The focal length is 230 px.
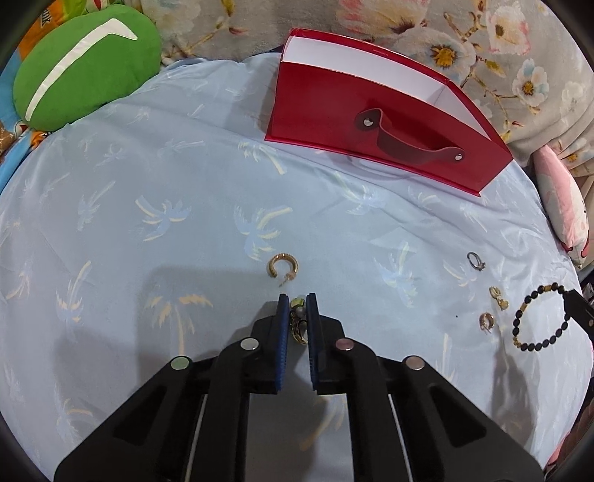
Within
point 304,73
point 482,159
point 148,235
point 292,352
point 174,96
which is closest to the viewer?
point 292,352

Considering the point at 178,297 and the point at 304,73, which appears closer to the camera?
the point at 178,297

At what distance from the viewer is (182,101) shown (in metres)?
0.25

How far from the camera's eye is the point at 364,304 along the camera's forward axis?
0.453 feet

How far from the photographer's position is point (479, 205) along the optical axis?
250mm

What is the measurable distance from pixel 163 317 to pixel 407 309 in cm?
15.7

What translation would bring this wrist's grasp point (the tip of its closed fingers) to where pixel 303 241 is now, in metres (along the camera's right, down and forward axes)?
(0.004, -0.034, 0.027)

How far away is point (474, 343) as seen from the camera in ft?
0.43

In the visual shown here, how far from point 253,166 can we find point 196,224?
7.7 centimetres

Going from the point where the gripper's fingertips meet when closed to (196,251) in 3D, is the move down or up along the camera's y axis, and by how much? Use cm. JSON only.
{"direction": "up", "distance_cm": 2.8}

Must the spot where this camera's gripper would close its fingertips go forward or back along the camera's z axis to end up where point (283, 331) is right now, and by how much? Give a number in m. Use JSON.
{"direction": "back", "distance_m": 0.042}

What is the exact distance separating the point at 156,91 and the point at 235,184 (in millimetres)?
289

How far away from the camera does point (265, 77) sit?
31.1 centimetres

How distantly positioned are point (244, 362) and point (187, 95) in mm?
356

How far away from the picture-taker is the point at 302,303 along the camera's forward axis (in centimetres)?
13.0

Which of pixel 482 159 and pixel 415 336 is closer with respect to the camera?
pixel 415 336

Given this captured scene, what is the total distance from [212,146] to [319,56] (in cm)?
29.1

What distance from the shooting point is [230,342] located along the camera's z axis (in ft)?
0.36

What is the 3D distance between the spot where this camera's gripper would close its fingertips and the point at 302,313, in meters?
0.01

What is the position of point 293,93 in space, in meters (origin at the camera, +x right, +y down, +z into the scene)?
(-0.003, -0.136, 0.180)

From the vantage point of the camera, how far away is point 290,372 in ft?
0.35

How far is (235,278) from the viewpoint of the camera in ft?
0.44

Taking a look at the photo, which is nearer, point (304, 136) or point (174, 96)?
point (304, 136)

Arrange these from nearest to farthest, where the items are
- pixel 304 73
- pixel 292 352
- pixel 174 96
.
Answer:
pixel 292 352 → pixel 304 73 → pixel 174 96

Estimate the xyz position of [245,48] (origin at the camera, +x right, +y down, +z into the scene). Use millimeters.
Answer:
(-111, -411, 348)

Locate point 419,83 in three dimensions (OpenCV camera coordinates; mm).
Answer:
(245, -314, 328)

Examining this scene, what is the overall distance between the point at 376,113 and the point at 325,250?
144 millimetres
